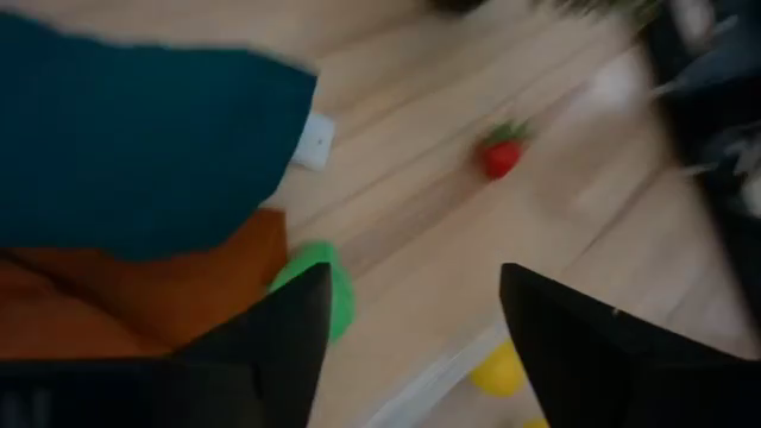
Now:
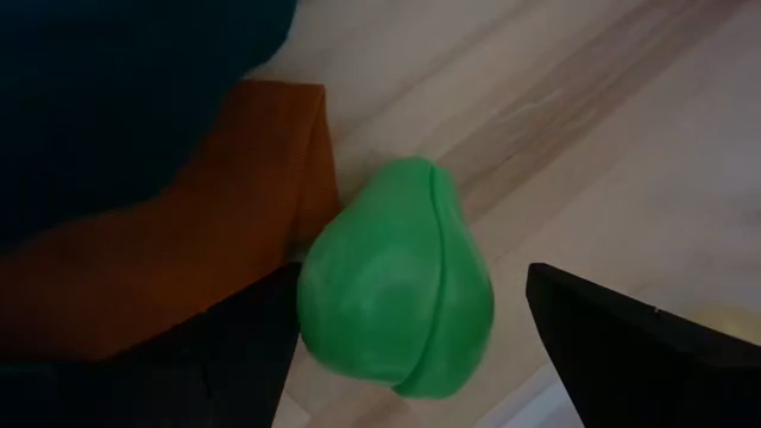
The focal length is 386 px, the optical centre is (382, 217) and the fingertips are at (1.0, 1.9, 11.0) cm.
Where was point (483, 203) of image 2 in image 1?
[357, 274]
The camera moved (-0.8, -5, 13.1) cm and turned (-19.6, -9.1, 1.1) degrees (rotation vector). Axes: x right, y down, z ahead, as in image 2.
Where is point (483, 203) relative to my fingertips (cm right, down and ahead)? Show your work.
Same point in image 1: (357, 274)
Lens distortion: small
With the camera's turn undone = (357, 274) rotated by (19.6, 9.1, -1.1) degrees = (419, 140)
Shift in x = 419 - 483 = -64 px
Pixels from centre = 419 - 382 = 37 px
Depth = (focal length * move right - pixels from centre * move ahead) / shift = (386 * (-0.8) - 37 * 13.1) / (-64) = (-308.8 - 484.7) / (-64) = -793.5 / (-64) = 12.4 cm
Right of the camera = (x - centre x) * depth / focal length = (483 - 382) * 12.4 / 386 = 3.2 cm
Down from the camera = (y - centre y) * depth / focal length = (203 - 217) * 12.4 / 386 = -0.4 cm
From the fingertips = (right, down, depth) - fingertips = (3.2, -0.4, 12.4) - (1.0, 1.9, 11.0) = (2.2, -2.3, 1.4) cm
Is that point where the fingertips would close? no
